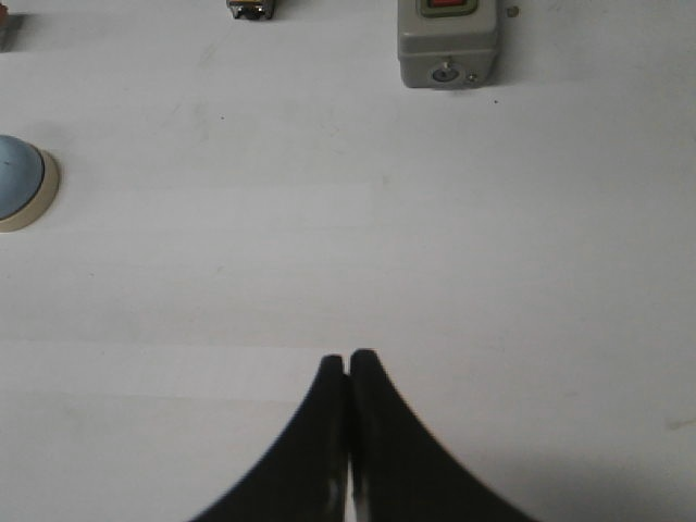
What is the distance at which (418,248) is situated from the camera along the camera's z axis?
0.322 m

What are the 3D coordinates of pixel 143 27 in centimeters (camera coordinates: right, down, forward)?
(-15.4, -16.9, 41.3)

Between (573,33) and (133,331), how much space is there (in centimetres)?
34.5

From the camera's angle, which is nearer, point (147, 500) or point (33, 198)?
point (147, 500)

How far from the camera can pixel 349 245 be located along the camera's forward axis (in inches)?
12.95

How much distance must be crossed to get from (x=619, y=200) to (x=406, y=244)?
0.127 metres

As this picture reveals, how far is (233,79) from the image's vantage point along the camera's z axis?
1.261ft

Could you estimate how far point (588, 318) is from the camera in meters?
0.295

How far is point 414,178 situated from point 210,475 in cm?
20.9

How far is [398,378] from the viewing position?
296mm

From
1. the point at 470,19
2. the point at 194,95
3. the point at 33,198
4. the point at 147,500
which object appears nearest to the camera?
the point at 147,500

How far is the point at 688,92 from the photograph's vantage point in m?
0.338

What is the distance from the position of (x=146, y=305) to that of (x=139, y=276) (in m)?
0.020

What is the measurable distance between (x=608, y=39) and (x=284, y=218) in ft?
0.805

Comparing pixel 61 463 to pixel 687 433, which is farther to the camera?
pixel 61 463

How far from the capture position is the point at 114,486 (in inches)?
11.59

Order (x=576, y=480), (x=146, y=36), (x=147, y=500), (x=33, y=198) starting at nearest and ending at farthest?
(x=576, y=480), (x=147, y=500), (x=33, y=198), (x=146, y=36)

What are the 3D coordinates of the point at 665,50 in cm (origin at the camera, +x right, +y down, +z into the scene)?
(20.8, -12.9, 35.1)

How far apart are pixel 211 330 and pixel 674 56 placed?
341 mm

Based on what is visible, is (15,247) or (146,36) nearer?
(15,247)

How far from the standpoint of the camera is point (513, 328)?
0.977 feet

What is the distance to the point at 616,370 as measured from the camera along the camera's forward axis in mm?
284

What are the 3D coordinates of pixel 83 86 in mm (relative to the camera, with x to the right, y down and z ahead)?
(-194, -120, 400)
